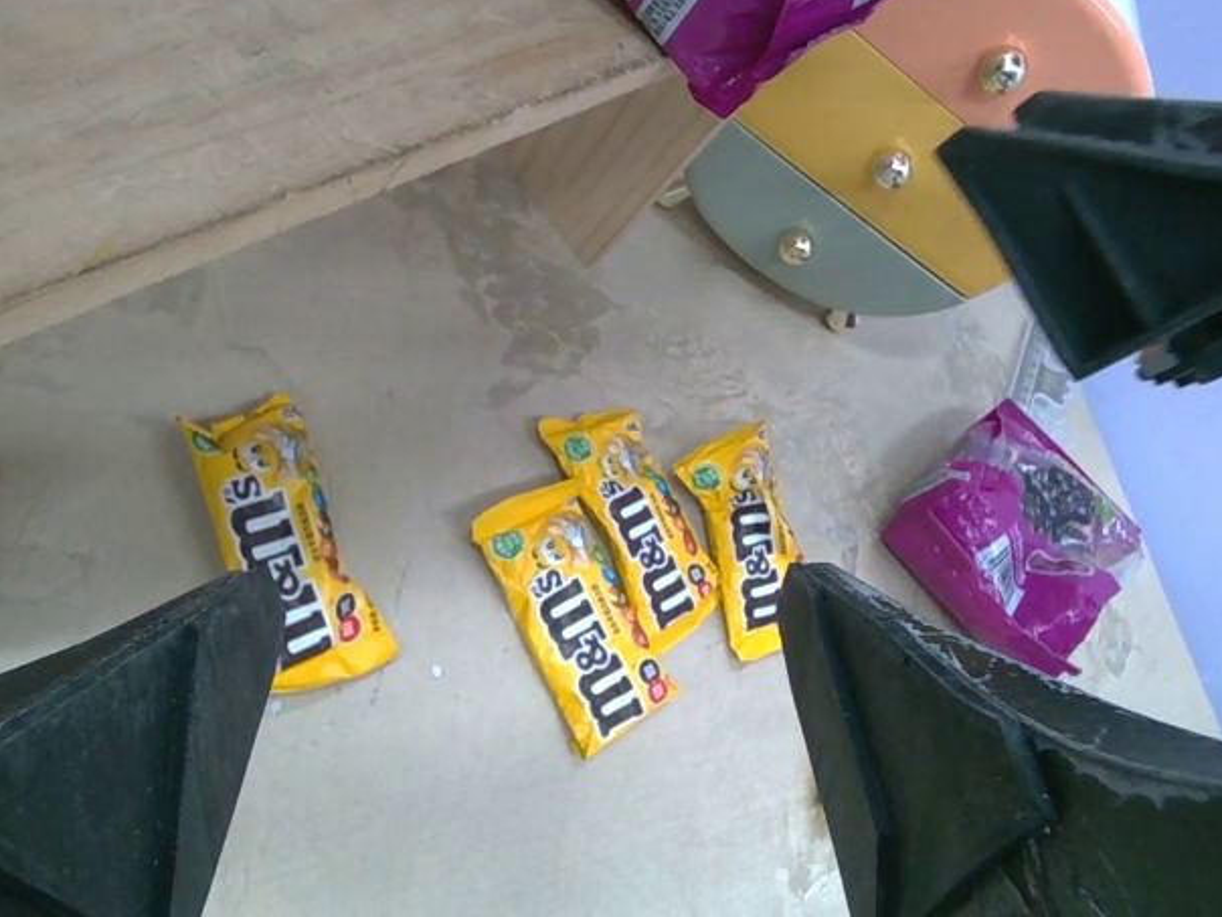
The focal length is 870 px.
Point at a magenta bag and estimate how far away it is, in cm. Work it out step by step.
Pixel: (1014, 541)
Opposite edges: (943, 468), (1096, 621)
Size in pixels = sqrt((1096 - 943)^2 + (621 - 468)^2) = 216 px
Actual size: about 12.8 cm
Depth = focal length * actual size / size in pixels = 870 * 12.8 / 216 = 51.6 cm
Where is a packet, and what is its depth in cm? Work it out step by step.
Pixel: (257, 472)
Opposite edges: (237, 415), (341, 681)
Size in pixels = sqrt((341 - 237)^2 + (681 - 415)^2) = 286 px
Actual size: about 11.9 cm
Depth = focal length * actual size / size in pixels = 870 * 11.9 / 286 = 36.2 cm
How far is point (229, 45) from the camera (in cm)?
20.2
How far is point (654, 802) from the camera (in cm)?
41.5
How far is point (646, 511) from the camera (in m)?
0.453
